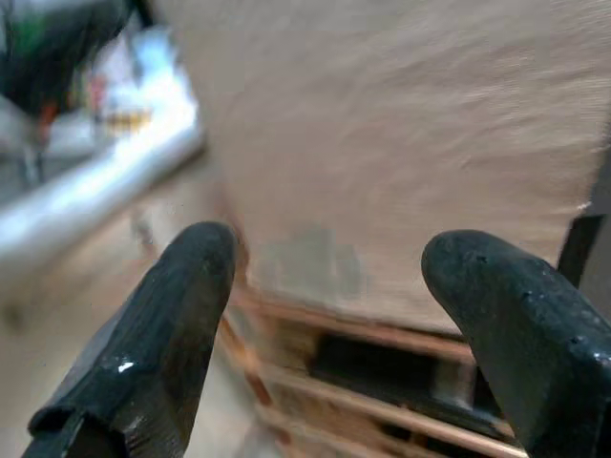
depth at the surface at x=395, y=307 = 37.1 cm
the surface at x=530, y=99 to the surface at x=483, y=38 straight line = 4.4 cm
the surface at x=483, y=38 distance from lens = 20.9 cm
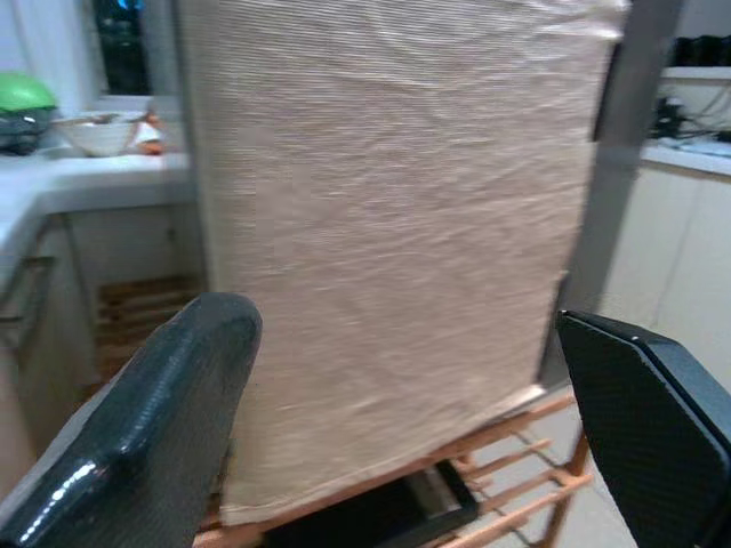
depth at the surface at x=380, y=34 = 26.6 cm
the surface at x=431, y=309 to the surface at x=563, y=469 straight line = 44.6 cm
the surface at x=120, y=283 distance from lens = 79.7 cm
